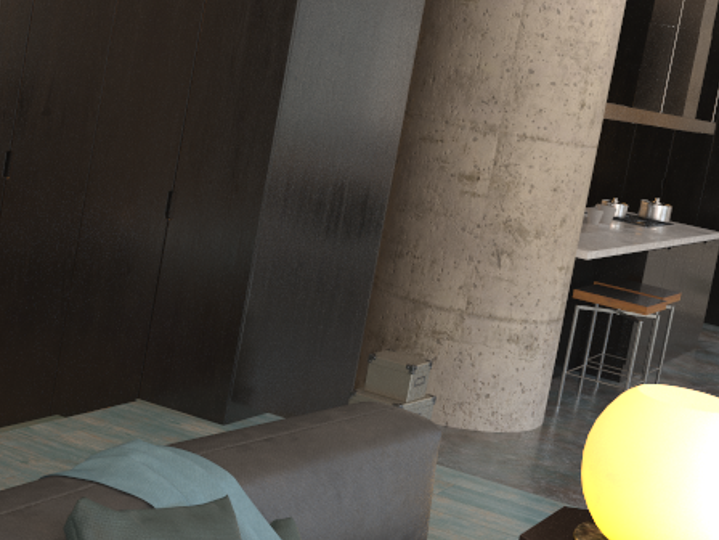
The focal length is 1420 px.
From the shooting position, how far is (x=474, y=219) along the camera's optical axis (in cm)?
727

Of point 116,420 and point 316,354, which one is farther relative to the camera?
point 316,354

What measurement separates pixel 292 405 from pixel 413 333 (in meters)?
2.04

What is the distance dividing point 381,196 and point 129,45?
1205 millimetres

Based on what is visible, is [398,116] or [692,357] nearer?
[398,116]

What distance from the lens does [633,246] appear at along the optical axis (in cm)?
883

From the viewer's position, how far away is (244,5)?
4921 mm

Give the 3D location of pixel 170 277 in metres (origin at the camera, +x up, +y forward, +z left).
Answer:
(-0.02, 5.11, 0.66)

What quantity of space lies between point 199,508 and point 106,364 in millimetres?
3318

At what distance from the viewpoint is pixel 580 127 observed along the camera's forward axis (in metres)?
7.34

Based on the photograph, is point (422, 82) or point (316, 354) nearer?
point (316, 354)

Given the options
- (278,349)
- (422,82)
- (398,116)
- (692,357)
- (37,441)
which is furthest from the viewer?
(692,357)

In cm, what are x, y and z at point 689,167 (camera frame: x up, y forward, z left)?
(92, 1270, -299)

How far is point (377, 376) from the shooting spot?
524 cm

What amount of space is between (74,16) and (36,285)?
3.28 ft

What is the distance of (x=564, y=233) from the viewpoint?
24.4ft

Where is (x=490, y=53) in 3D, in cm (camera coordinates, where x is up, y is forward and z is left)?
(110, 716, -66)

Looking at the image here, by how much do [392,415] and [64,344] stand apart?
279 centimetres

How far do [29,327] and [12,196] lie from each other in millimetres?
489

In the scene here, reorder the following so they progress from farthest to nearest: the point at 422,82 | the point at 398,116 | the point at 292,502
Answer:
the point at 422,82 → the point at 398,116 → the point at 292,502

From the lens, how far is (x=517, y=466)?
6881 millimetres

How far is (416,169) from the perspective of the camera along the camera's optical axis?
24.4ft

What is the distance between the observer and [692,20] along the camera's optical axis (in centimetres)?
1030
